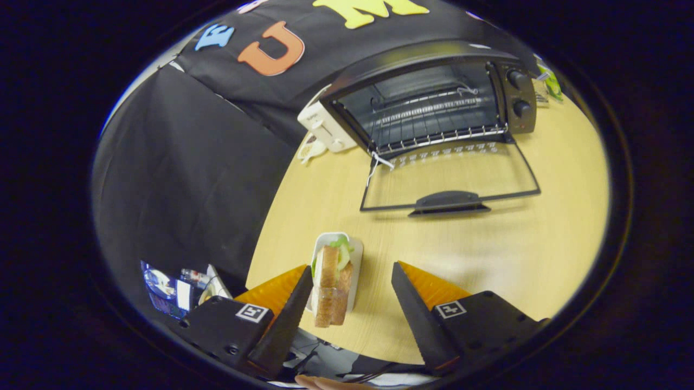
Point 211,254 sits 59 centimeters from the camera.
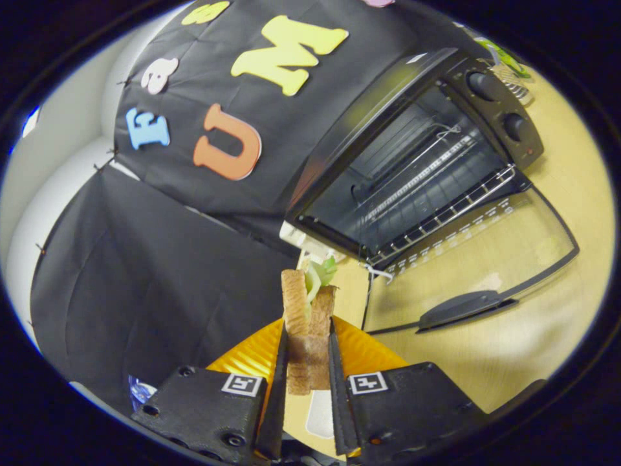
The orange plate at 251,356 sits 8 centimeters from the camera.
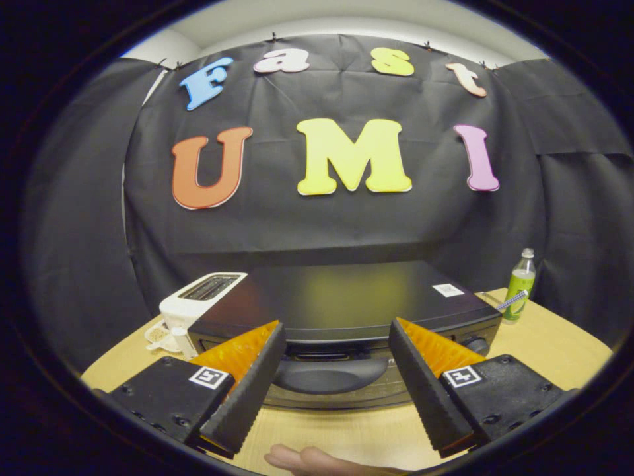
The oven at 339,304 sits 24 centimeters from the camera.
